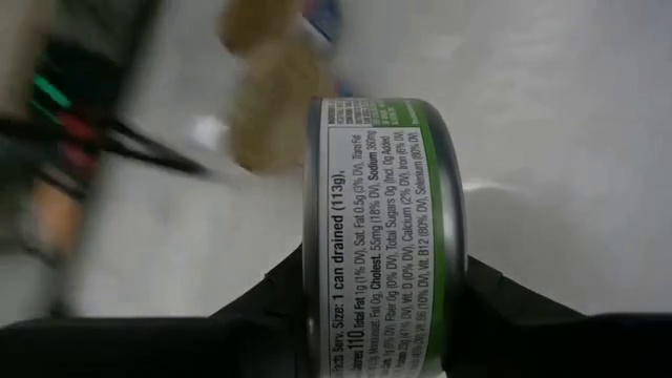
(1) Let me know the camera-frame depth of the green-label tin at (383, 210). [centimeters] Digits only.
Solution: 7.1
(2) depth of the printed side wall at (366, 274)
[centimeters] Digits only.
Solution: 6.9
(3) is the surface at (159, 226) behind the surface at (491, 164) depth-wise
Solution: Yes.
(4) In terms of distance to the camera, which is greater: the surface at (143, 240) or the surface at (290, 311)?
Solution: surface at (143, 240)
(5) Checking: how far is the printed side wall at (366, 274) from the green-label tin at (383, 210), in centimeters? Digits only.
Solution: 1.4
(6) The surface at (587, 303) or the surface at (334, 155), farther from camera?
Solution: surface at (587, 303)
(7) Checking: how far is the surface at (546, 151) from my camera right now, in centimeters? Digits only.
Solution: 16.5
